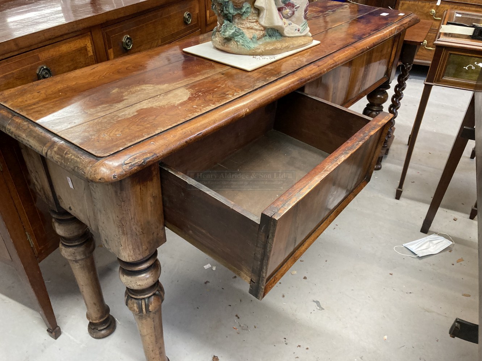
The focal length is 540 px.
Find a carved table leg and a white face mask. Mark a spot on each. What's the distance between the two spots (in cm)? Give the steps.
Carved table leg: pixel (84, 270), depth: about 159.2 cm
White face mask: pixel (427, 245), depth: about 220.4 cm
Difference in the image plane: about 121.7 cm
Depth difference = 220.4 - 159.2 = 61.2 cm
Total distance = sqrt(difference in the image plane^2 + depth difference^2) = sqrt(121.7^2 + 61.2^2) = 136.2 cm
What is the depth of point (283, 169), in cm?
168.3
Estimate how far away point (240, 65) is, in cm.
151.9
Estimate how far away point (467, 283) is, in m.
2.049
